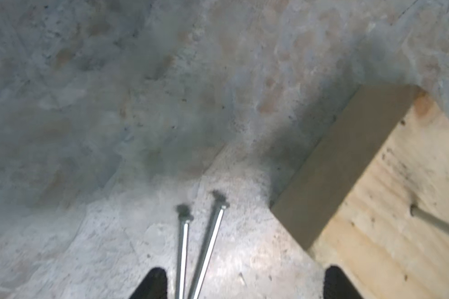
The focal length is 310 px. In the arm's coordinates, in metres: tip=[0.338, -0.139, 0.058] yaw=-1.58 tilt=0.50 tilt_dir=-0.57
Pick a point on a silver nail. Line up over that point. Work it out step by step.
Silver nail: pixel (221, 204)
Going straight down, the gripper lands at: (216, 217)
Gap right in the image: about 0.002 m
Gap up in the image: about 0.005 m
Image right, in the arm's axes = (cos(yaw), sin(yaw)) = (cos(-1.58), sin(-1.58)) = (-0.009, -1.000)
Image up, in the arm's axes = (-sin(yaw), cos(yaw)) = (1.000, -0.009)
Move = gap right * image right + gap up * image up = 0.002 * (-0.009, -1.000) + 0.005 * (1.000, -0.009) = (0.005, -0.002) m
New position = tip + move = (0.338, -0.139) + (0.005, -0.002) = (0.343, -0.141) m
Length of the move = sqrt(0.005^2 + (-0.002)^2) = 0.005 m
Lined up already (within 0.02 m)? 0.005 < 0.02, so yes
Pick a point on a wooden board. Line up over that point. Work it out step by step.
Wooden board: pixel (393, 157)
Going straight down, the gripper lands at: (216, 217)
Gap right in the image: about 0.066 m
Gap up in the image: about 0.029 m
Image right, in the arm's axes = (cos(yaw), sin(yaw)) = (cos(-1.58), sin(-1.58)) = (-0.009, -1.000)
Image up, in the arm's axes = (-sin(yaw), cos(yaw)) = (1.000, -0.009)
Move = gap right * image right + gap up * image up = 0.066 * (-0.009, -1.000) + 0.029 * (1.000, -0.009) = (0.028, -0.066) m
New position = tip + move = (0.338, -0.139) + (0.028, -0.066) = (0.366, -0.205) m
Length of the move = sqrt(0.028^2 + (-0.066)^2) = 0.072 m
Lined up already (within 0.02 m)? 0.072 >= 0.02, so no
